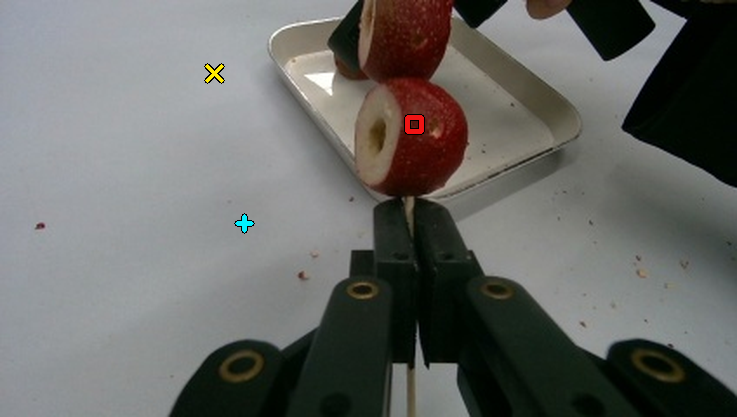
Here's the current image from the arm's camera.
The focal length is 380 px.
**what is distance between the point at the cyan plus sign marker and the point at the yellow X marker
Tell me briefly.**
Straight line: 10.9 centimetres.

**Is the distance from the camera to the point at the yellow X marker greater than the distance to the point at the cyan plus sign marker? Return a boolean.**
true

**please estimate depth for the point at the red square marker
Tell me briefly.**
8.6 centimetres, roughly.

